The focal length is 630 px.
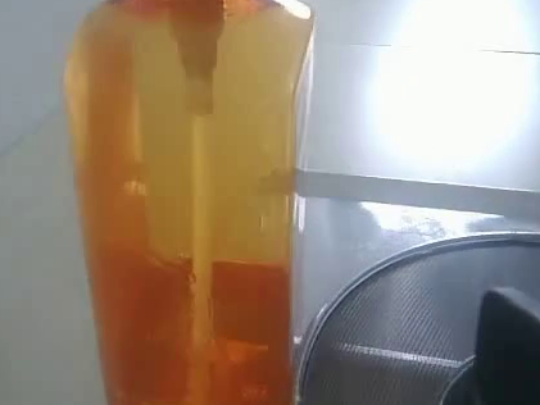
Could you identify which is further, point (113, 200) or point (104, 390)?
point (104, 390)

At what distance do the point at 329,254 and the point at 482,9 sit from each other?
2.085ft

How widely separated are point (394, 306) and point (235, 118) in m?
0.12

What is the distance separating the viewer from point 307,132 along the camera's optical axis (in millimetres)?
591

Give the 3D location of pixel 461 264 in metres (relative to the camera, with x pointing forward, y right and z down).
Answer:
(0.278, 0.082, 0.027)

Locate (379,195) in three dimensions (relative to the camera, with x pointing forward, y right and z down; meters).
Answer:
(0.494, 0.084, -0.006)

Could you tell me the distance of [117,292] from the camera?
237 millimetres

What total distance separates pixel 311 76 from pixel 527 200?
30.4 centimetres

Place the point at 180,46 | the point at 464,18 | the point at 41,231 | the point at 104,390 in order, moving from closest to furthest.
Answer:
the point at 180,46 → the point at 104,390 → the point at 41,231 → the point at 464,18

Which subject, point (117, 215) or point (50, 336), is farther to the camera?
point (50, 336)

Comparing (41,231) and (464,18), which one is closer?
(41,231)

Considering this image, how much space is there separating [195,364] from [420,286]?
9.9cm

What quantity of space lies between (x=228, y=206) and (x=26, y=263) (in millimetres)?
268

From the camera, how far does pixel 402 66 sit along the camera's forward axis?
73.3 cm

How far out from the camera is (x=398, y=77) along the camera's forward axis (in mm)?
703

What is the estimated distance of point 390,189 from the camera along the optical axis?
0.50 metres

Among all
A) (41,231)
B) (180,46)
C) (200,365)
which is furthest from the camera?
(41,231)

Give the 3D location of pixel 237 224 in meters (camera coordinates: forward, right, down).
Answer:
(0.213, -0.011, 0.008)

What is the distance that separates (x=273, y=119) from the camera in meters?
0.20

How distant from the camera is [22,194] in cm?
50.1

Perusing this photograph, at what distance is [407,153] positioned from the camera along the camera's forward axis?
0.55 metres

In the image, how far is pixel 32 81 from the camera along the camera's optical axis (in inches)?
22.77

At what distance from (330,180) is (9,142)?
0.951ft
